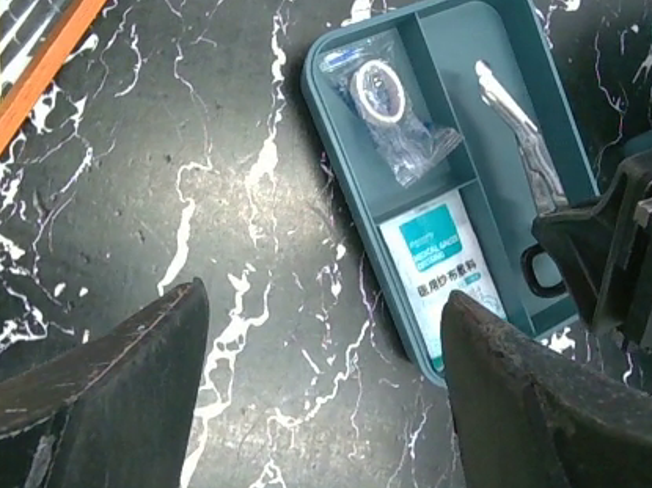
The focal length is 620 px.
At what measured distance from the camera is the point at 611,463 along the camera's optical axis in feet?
0.197

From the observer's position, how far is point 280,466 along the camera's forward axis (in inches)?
14.00

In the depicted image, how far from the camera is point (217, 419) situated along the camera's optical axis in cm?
34.4

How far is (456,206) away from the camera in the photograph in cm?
38.2

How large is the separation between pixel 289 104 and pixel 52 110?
126 millimetres

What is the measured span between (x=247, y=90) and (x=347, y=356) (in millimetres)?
165

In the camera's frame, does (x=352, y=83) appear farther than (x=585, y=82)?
No

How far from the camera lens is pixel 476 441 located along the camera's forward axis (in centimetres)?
11.3

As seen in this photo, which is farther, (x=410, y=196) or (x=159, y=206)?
(x=410, y=196)

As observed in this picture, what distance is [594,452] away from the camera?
0.210 feet

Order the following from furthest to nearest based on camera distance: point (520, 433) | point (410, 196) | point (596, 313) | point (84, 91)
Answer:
point (410, 196) → point (84, 91) → point (596, 313) → point (520, 433)

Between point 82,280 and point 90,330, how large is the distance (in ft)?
0.087

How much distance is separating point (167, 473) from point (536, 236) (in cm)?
27.8

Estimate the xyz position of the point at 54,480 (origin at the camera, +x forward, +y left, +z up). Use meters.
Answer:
(0.071, 0.031, -0.027)

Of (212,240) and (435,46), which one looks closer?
(212,240)

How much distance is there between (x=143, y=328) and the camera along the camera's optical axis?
11.3 centimetres

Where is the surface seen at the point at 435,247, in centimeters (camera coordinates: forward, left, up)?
(37.6, -6.7, -0.2)

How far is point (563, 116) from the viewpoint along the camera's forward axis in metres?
0.384

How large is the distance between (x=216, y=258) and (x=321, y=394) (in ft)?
0.331

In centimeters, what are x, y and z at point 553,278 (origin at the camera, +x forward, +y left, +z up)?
(38.2, -14.1, -2.1)

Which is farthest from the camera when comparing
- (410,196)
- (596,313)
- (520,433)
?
(410,196)

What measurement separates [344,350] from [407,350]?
1.53 inches

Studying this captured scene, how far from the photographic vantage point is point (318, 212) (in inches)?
14.12
